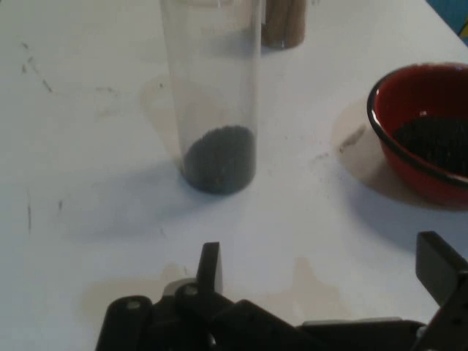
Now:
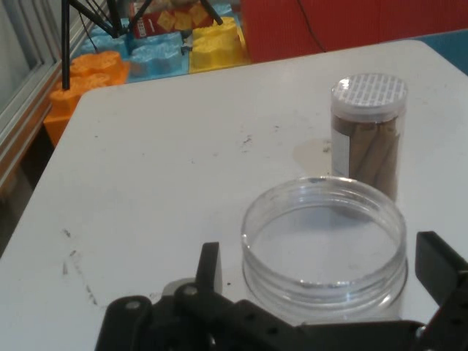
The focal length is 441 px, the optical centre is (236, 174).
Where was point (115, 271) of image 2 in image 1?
[66, 73]
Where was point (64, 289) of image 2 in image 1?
[23, 81]
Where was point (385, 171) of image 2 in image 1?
[293, 11]
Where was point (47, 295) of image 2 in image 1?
[8, 84]
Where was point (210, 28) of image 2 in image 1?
out of view
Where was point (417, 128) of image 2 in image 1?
out of view
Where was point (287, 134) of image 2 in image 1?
out of view
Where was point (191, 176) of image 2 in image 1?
[136, 15]
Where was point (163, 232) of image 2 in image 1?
[108, 50]
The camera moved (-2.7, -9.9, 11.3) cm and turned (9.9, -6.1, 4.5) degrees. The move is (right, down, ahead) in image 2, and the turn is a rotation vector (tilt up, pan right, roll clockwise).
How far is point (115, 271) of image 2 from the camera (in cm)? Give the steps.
Match in image 1: (66, 73)
Lens distortion: small
Without the rotation = (66, 73) rotated by (-9.9, 6.1, -4.5) degrees = (117, 164)
Parallax in y = 164 - 271 = -107 px
Pixels from centre = 164 - 174 = -10 px
Depth = (focal length · move down - pixels from centre · move ahead) / parallax = (441 · (-9.9) - (-10) · 11.3) / (-107) = (-4365.9 - (-113)) / (-107) = -4252.9 / (-107) = 39.7 cm
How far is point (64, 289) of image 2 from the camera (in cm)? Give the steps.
Match in image 1: (23, 81)
Lens distortion: small
Without the rotation = (23, 81) rotated by (-9.9, 6.1, -4.5) degrees = (78, 175)
Parallax in y = 175 - 289 = -114 px
Pixels from centre = 175 - 174 = 1 px
Depth = (focal length · move down - pixels from centre · move ahead) / parallax = (441 · (-9.9) - 1 · 11.3) / (-114) = (-4365.9 - 11.3) / (-114) = -4377.2 / (-114) = 38.4 cm
